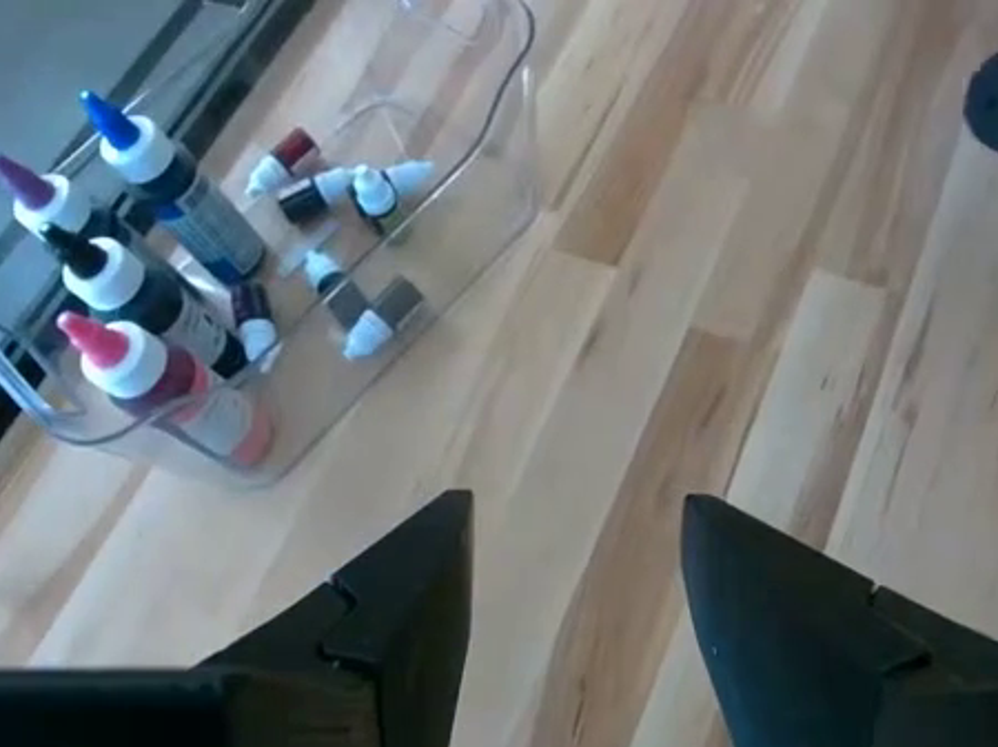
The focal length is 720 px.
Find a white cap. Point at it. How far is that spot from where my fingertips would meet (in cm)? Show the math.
Where the fingertips would meet: at (590, 530), depth ≈ 11.0 cm
White cap: at (107, 289), depth ≈ 29.4 cm
Forward = object depth − fingertip depth = 29.4 − 11.0 = 18.4 cm
Right of the fingertips ≈ -18.2 cm
Down from the fingertips ≈ -6.7 cm
Straight-line distance = √(forward² + right² + down²) = √(18.4² + (-18.2)² + (-6.7)²) = 26.7 cm
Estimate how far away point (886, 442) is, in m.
0.312
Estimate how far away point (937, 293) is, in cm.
33.5
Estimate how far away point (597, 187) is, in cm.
39.0
